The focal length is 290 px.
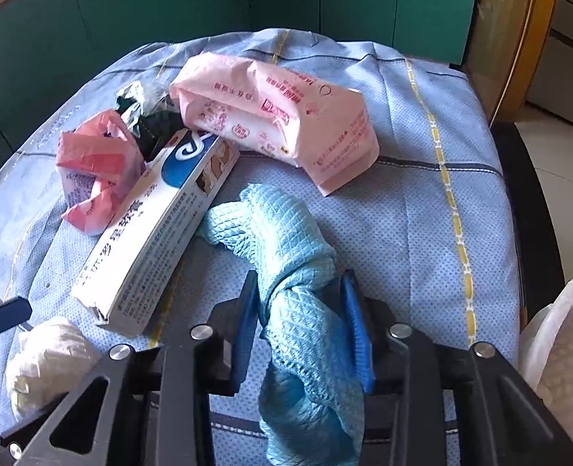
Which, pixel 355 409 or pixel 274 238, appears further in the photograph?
pixel 274 238

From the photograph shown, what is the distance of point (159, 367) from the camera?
70 mm

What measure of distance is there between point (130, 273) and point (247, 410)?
0.081 meters

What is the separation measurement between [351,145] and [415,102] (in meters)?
0.120

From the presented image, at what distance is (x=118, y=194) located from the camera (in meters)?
0.144

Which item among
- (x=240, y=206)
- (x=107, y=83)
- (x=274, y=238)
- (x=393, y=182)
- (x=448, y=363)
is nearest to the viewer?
(x=448, y=363)

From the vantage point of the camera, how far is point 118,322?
0.361ft

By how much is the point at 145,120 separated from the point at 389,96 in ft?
0.665

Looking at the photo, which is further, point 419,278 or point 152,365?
point 419,278

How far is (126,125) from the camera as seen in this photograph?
14.8 centimetres

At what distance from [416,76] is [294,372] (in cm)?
28.9

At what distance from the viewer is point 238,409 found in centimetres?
10.8

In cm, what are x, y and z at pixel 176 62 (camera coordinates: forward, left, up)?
(30.2, 14.8, 21.6)

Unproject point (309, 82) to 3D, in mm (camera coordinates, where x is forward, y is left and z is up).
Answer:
(141, -12, 83)

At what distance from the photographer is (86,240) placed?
16.4 centimetres

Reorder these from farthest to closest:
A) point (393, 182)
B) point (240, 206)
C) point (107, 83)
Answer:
point (107, 83)
point (393, 182)
point (240, 206)

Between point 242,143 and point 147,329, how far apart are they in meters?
0.122

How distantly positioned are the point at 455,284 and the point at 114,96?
398 mm

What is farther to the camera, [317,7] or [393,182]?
[317,7]

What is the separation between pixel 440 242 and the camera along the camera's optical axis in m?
0.146

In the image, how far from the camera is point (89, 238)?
16.5 cm

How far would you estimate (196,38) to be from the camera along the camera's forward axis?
0.993 m

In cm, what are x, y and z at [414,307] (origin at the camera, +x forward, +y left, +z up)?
(12.8, -6.3, -3.8)
